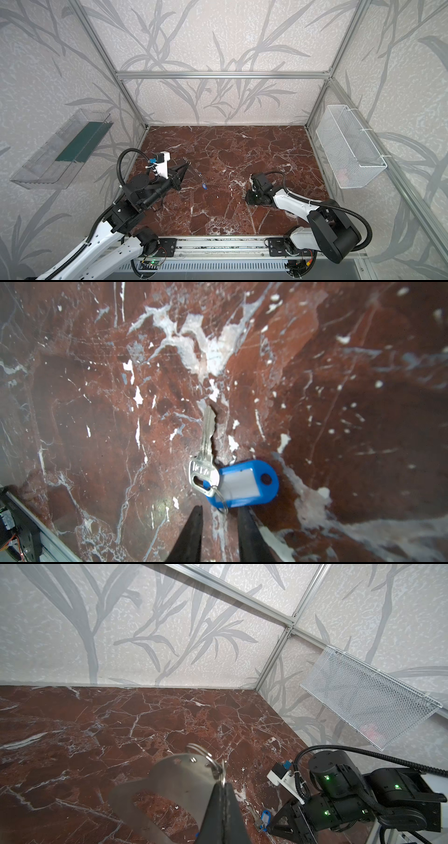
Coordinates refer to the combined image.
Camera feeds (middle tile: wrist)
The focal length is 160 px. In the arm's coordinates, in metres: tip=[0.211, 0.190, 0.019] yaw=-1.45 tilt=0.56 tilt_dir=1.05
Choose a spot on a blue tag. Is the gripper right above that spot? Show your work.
Blue tag: pixel (244, 483)
Going straight down, the gripper lands at: (219, 510)
Offset right in the image ≈ 0.016 m
Offset up in the image ≈ 0.020 m
Image right, in the arm's axes = (cos(yaw), sin(yaw)) = (cos(-1.45), sin(-1.45)) = (0.121, -0.993)
Image up, in the arm's axes = (-sin(yaw), cos(yaw)) = (0.993, 0.121)
Move = offset right × image right + offset up × image up = 0.016 × (0.121, -0.993) + 0.020 × (0.993, 0.121) = (0.022, -0.013) m
Goal = tip + move = (0.211, 0.190) + (0.022, -0.013) = (0.233, 0.177) m
Length of the move = √(0.022² + (-0.013)²) = 0.026 m
Lined up (within 0.02 m)? 0.026 ≥ 0.02, so no
